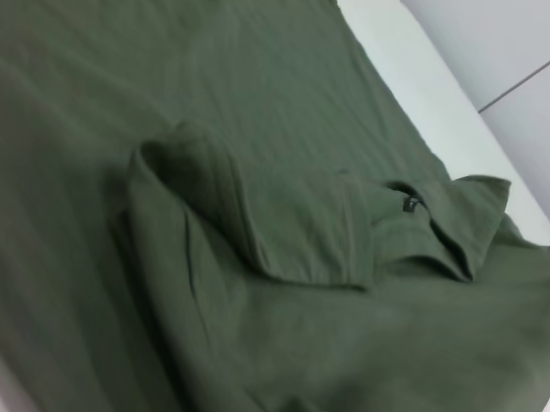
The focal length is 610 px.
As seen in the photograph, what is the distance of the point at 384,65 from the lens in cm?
69.0

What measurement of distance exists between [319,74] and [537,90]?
1.755 feet

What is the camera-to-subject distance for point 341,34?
0.61 metres

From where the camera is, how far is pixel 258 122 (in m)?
0.40

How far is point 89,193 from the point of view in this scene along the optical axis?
26.0cm

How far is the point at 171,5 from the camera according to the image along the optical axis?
1.304ft

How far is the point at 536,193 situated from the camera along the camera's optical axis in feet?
3.07

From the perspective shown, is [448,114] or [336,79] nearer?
[336,79]

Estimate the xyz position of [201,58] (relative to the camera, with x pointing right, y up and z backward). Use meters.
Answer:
(-0.047, 0.094, -0.389)

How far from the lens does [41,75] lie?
0.28m

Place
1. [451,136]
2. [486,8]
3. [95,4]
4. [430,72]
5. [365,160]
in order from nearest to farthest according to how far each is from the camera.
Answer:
[95,4]
[365,160]
[451,136]
[430,72]
[486,8]

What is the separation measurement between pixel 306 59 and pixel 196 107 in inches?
7.57

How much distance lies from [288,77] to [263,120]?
7.9 centimetres

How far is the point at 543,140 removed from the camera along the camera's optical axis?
0.92 m

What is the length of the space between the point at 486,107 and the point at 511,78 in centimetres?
5.4

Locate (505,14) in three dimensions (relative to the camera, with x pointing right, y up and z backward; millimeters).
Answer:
(346, 289, -933)

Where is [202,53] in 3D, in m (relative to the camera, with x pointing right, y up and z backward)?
(-0.046, 0.098, -0.393)

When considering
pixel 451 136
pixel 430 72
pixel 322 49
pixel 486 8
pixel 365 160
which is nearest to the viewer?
pixel 365 160

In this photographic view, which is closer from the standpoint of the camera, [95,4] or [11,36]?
[11,36]

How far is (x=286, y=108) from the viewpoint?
1.436 ft

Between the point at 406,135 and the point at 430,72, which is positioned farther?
the point at 430,72

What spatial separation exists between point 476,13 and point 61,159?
85.1 centimetres

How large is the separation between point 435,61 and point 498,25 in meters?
0.13
